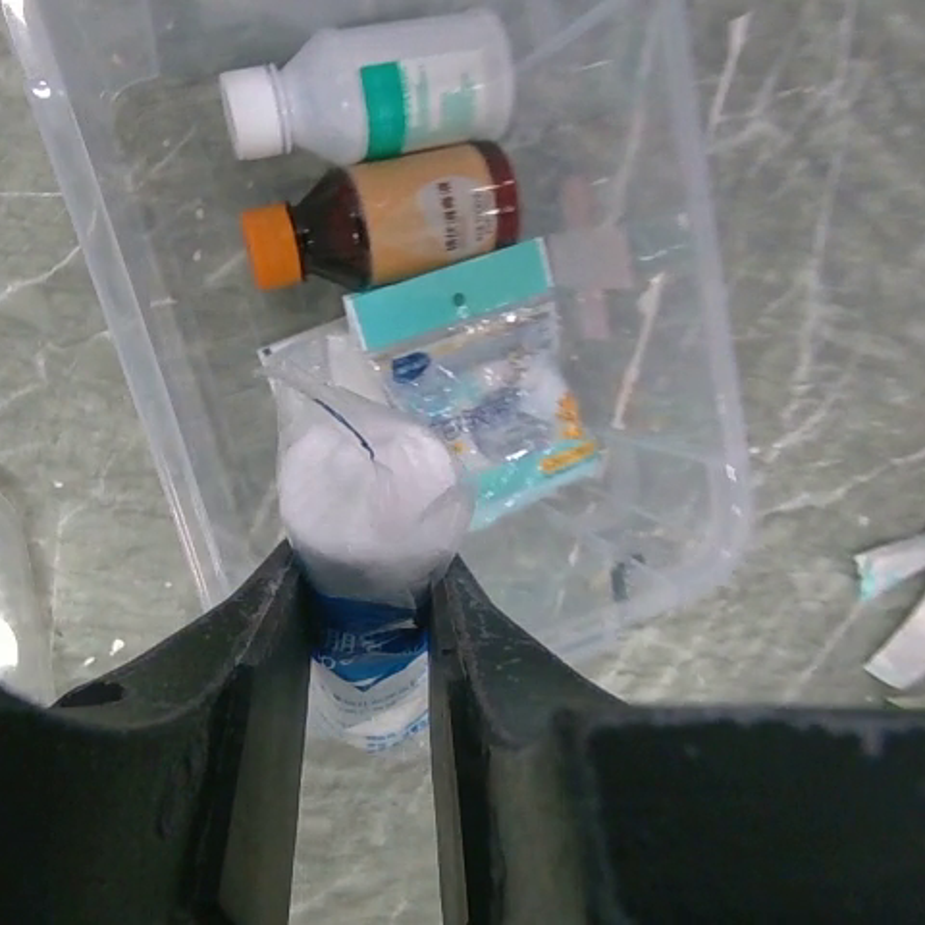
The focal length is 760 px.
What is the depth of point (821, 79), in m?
0.346
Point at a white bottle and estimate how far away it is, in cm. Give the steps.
Position in the image: (380, 91)
Edge pixels: (227, 115), (512, 67)
Size in the image = √((512 − 227)² + (115 − 67)²) = 289 px
Actual size ≈ 10.1 cm
Depth = focal length × actual size / size in the image = 760 × 10.1 / 289 = 26.6 cm
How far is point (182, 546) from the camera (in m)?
0.314
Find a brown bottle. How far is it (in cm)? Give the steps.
Position in the image: (380, 222)
Edge pixels: (247, 247), (516, 196)
Size in the image = √((516 − 247)² + (247 − 196)²) = 274 px
Actual size ≈ 9.9 cm
Depth = focal length × actual size / size in the image = 760 × 9.9 / 274 = 27.5 cm
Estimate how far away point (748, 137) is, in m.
0.342
